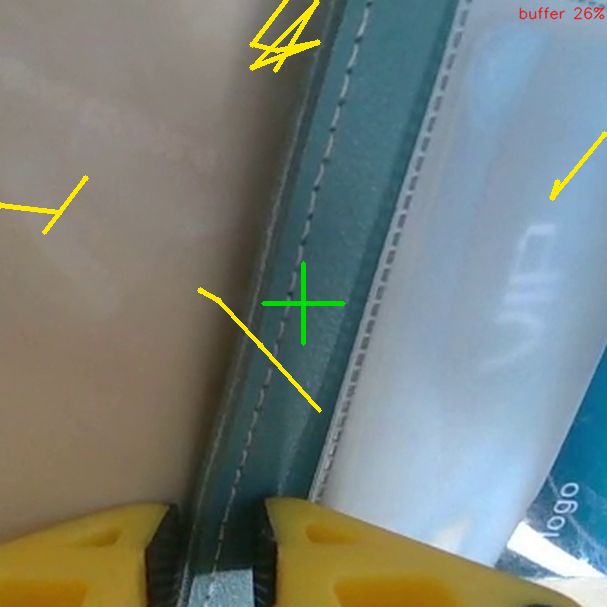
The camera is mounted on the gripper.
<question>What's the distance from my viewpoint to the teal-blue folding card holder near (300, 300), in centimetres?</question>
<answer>8.1</answer>
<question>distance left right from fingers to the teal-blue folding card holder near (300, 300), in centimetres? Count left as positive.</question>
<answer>-1.0</answer>
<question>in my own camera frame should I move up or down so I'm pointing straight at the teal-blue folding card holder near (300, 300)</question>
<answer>up</answer>
